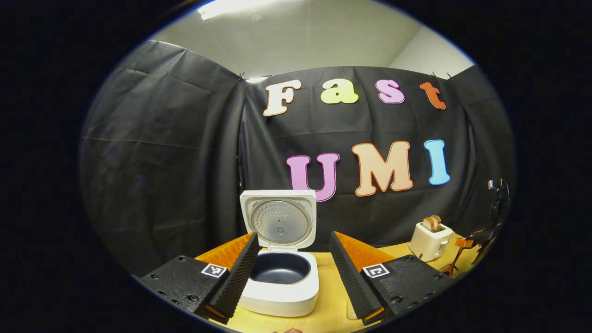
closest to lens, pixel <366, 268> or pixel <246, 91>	pixel <366, 268>
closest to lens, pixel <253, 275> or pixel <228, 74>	pixel <253, 275>
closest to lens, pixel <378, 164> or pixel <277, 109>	pixel <378, 164>
